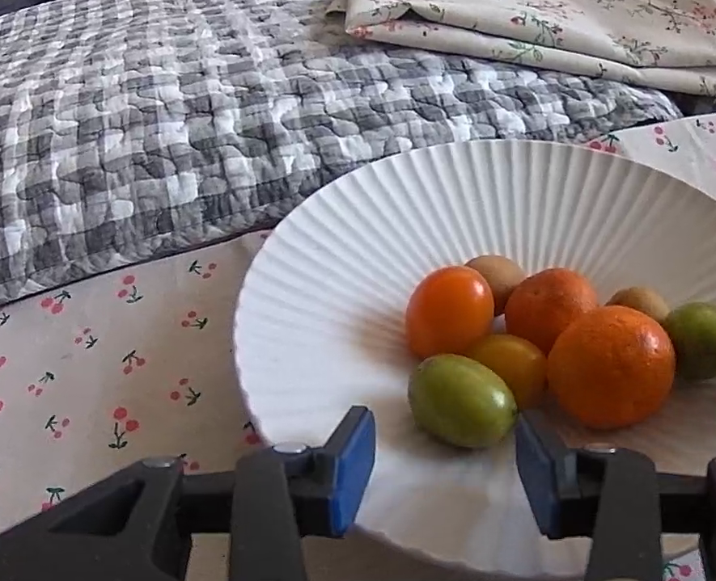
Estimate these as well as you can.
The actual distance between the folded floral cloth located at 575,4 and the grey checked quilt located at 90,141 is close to 37.1 cm.
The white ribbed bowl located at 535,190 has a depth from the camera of 27.1 cm.
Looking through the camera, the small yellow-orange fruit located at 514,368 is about 19.6 cm away.
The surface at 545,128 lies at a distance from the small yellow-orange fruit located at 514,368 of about 18.5 cm.
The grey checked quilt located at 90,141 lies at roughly 29.9 cm from the camera.
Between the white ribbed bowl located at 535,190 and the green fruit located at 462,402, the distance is 13.4 cm.
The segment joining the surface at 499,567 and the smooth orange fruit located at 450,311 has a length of 9.8 cm.
